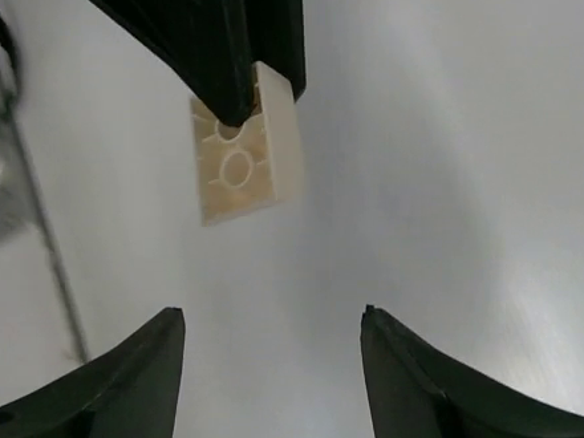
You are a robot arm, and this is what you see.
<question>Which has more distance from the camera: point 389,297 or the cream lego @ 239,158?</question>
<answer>Point 389,297</answer>
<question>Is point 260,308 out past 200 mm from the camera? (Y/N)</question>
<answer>Y</answer>
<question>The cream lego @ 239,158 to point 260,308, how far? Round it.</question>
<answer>24 cm</answer>
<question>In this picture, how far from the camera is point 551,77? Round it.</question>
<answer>35 cm</answer>
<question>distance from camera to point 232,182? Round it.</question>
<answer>17 cm</answer>
